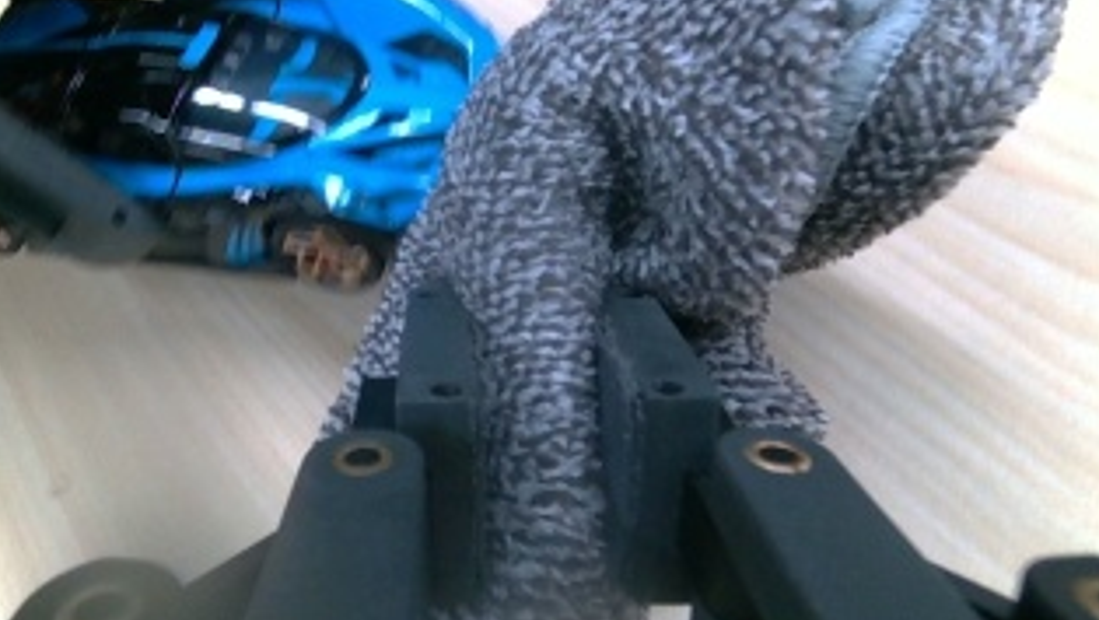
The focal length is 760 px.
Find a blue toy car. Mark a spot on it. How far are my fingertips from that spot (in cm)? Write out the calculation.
Where the fingertips would meet: pixel (517, 337), depth ≈ 11.2 cm
Blue toy car: pixel (260, 110), depth ≈ 14.9 cm
Forward = object depth - fingertip depth = 14.9 - 11.2 = 3.7 cm
Right of the fingertips ≈ -4.7 cm
Down from the fingertips ≈ -4.2 cm
Distance = sqrt(forward^2 + right^2 + down^2) = sqrt(3.7^2 + (-4.7)^2 + (-4.2)^2) = 7.3 cm
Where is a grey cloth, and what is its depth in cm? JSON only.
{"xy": [750, 92], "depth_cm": 8.0}
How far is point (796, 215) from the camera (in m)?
0.083
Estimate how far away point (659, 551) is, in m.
0.075
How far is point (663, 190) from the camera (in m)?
0.089
